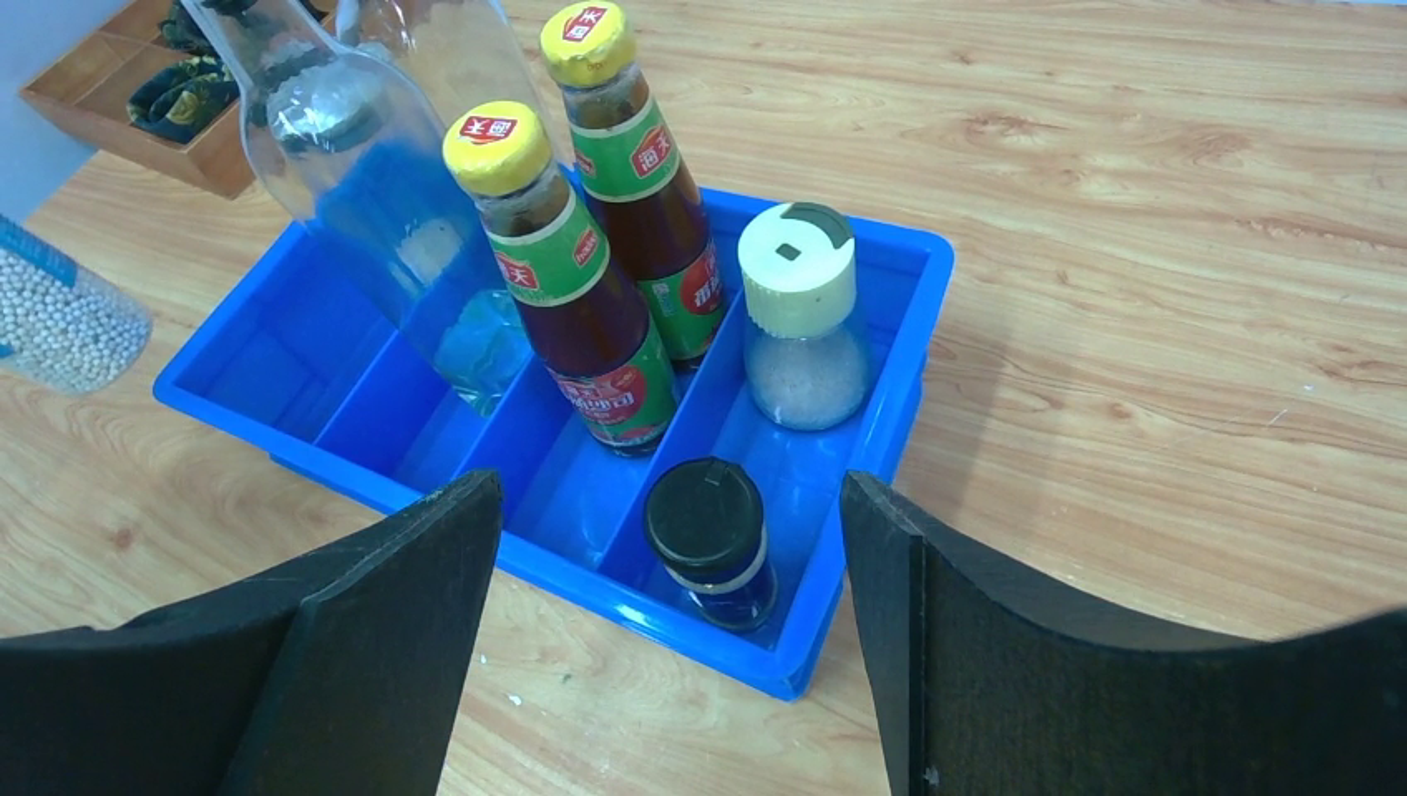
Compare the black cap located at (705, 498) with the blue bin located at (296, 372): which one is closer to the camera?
Pretty sure it's the black cap.
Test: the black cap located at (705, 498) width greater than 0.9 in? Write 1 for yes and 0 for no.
1
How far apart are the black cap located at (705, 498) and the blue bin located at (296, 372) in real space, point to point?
About 29.7 cm.
